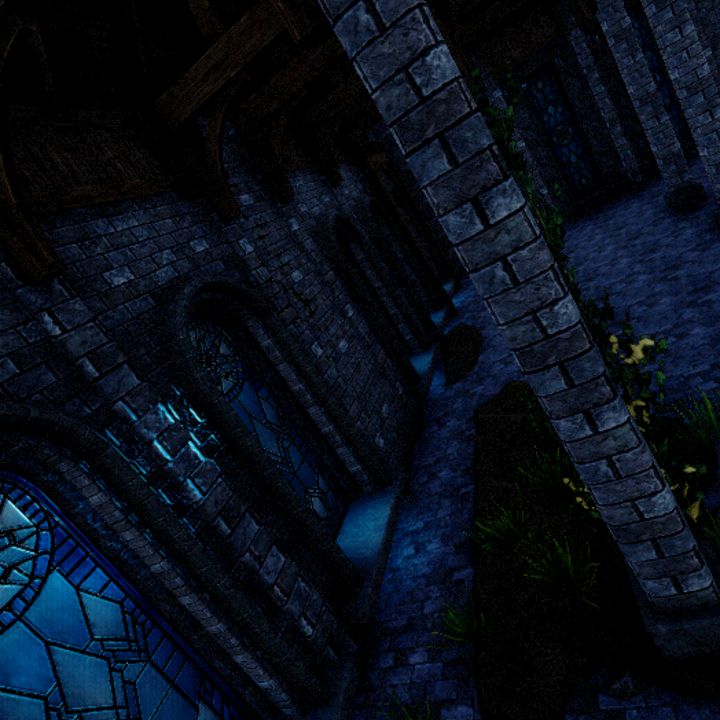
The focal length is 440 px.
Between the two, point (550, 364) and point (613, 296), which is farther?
point (613, 296)

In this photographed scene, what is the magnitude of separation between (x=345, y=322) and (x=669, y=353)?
5.54 metres

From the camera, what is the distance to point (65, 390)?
3854 millimetres

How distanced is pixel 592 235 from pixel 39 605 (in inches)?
600

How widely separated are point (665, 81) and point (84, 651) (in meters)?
20.0

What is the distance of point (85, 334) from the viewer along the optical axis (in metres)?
4.11

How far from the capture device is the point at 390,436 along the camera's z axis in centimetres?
824

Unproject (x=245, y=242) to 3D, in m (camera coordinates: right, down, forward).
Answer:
(-1.73, -1.81, 6.69)

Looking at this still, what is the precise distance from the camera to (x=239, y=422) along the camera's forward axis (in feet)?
16.2

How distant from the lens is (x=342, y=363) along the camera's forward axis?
7.82 metres

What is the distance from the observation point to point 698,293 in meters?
7.64

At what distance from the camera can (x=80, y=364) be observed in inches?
157

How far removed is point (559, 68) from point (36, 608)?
18552mm

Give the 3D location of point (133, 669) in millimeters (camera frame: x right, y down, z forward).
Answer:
(-1842, 2526, 3898)

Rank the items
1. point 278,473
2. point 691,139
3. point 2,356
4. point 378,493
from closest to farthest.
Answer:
point 2,356, point 278,473, point 378,493, point 691,139

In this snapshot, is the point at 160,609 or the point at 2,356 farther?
the point at 160,609

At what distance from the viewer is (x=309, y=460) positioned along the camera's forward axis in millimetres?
6717

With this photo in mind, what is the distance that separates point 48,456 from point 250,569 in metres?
2.16

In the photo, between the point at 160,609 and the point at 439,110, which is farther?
the point at 160,609

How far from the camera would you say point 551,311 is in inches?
104

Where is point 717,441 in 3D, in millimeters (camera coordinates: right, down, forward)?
(4202, 946, 5000)

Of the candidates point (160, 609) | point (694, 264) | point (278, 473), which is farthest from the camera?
point (694, 264)

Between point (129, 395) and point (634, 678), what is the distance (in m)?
4.97
